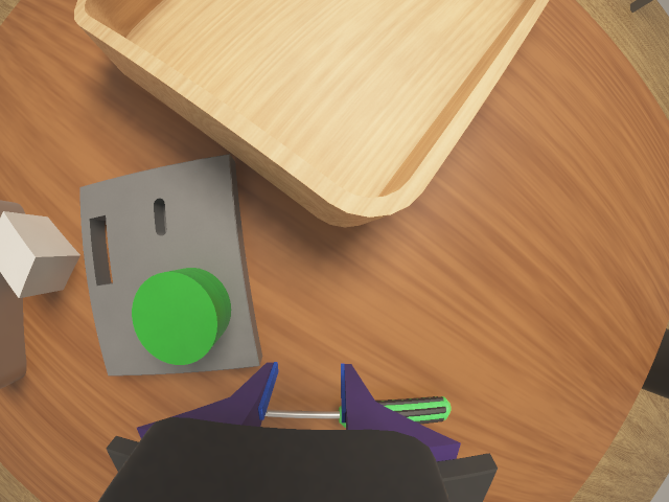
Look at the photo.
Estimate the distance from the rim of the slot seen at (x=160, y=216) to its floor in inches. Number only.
0.5
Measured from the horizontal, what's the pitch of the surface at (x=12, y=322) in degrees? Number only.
90
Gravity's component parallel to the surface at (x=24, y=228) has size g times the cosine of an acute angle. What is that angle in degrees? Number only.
0
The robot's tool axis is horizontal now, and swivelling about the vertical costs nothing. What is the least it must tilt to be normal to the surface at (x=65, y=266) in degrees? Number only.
0
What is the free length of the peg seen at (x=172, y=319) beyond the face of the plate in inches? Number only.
1.1
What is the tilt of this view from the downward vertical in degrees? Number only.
7
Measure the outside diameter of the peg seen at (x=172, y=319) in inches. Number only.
1.5
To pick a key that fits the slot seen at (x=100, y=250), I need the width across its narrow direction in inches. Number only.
0.4
